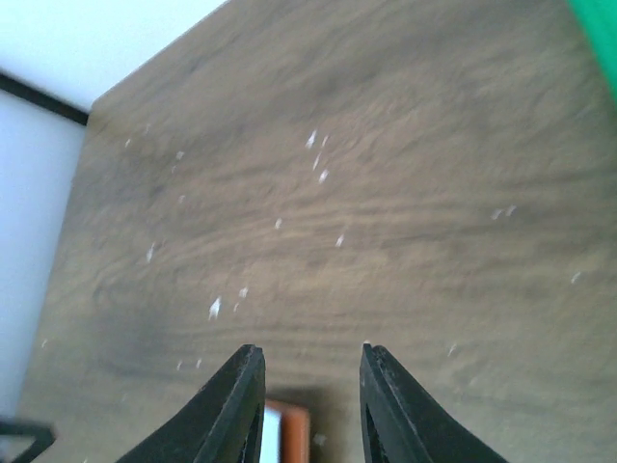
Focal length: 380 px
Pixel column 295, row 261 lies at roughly 13.2 in from the camera.
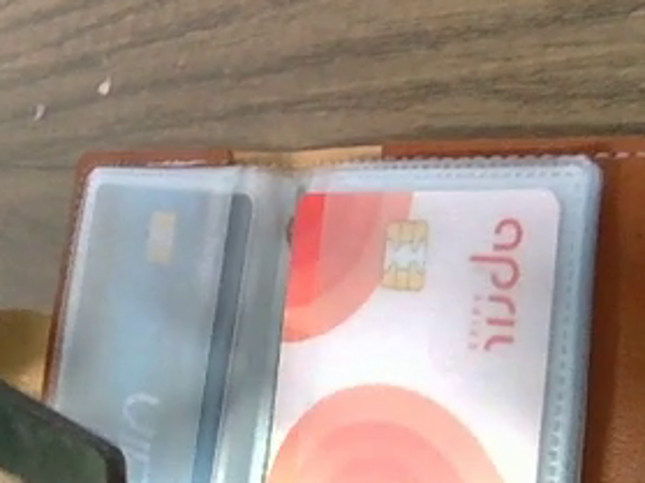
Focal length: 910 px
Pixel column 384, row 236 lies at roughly 5.8 in from the camera.
